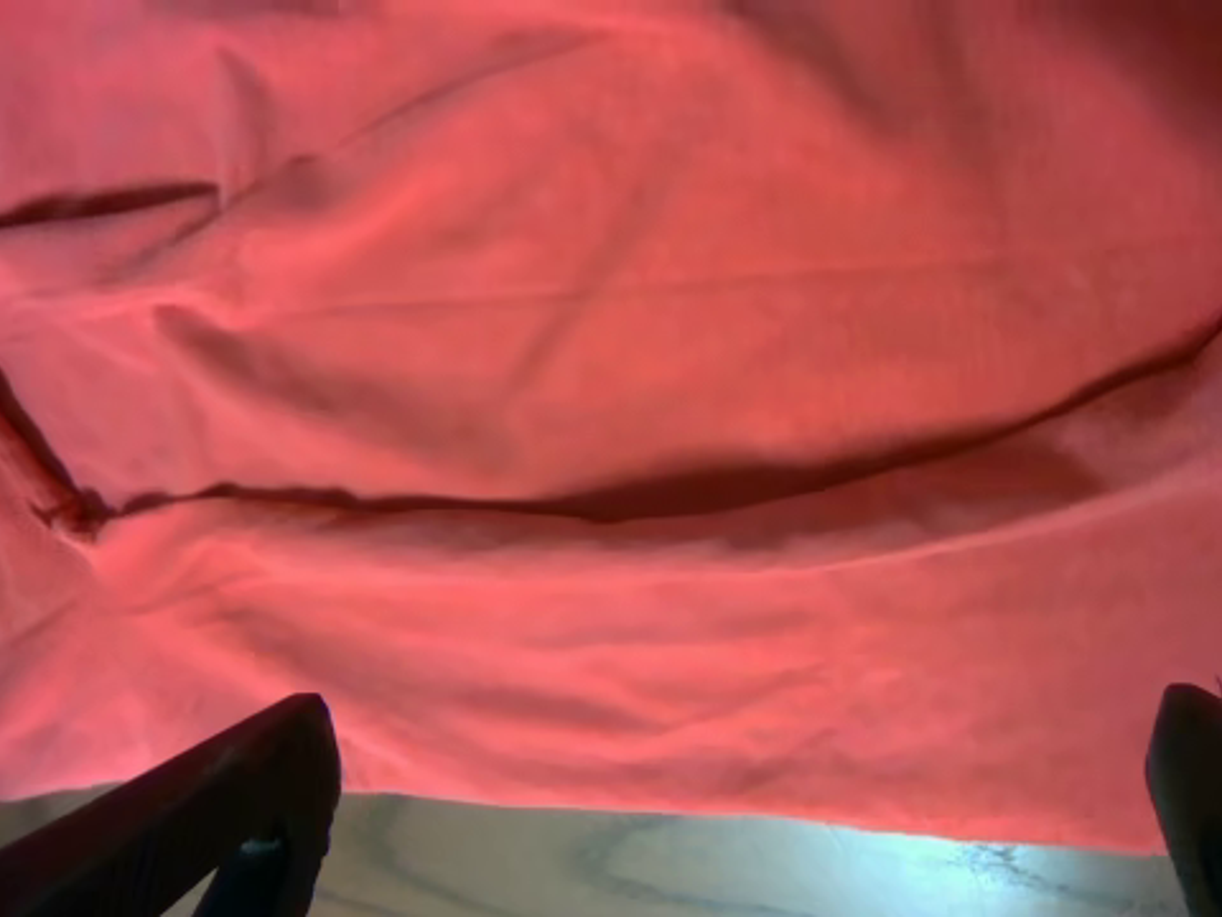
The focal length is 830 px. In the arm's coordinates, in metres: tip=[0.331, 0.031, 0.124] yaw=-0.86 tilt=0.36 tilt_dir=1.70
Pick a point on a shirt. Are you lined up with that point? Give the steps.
Shirt: at (691, 332)
Going straight down, the gripper lands at: (886, 480)
Error right in the picture ≈ -0.056 m
Error up in the picture ≈ 0.036 m
Picture right, in the arm's axes = (cos(yaw), sin(yaw)) = (cos(-0.86), sin(-0.86)) = (0.652, -0.758)
Picture up, in the arm's axes = (-sin(yaw), cos(yaw)) = (0.758, 0.652)
Move = error right × picture right + error up × picture up = -0.056 × (0.652, -0.758) + 0.036 × (0.758, 0.652) = (-0.009, 0.066) m
Goal = tip + move = (0.331, 0.031) + (-0.009, 0.066) = (0.322, 0.097) m
Length of the move = √((-0.009)² + 0.066²) = 0.067 m
Lined up (within 0.02 m)? 0.067 ≥ 0.02, so no
